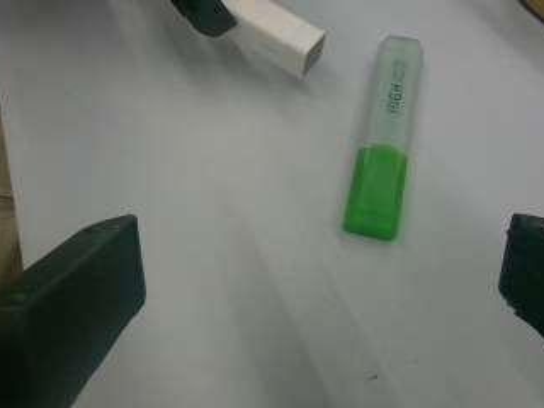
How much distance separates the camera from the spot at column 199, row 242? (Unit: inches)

6.8 inches

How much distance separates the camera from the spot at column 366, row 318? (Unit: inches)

6.0 inches

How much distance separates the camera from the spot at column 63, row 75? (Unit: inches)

9.0 inches

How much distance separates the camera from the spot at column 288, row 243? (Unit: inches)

6.7 inches

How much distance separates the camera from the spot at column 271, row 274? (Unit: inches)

6.4 inches

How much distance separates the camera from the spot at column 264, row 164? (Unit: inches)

7.5 inches

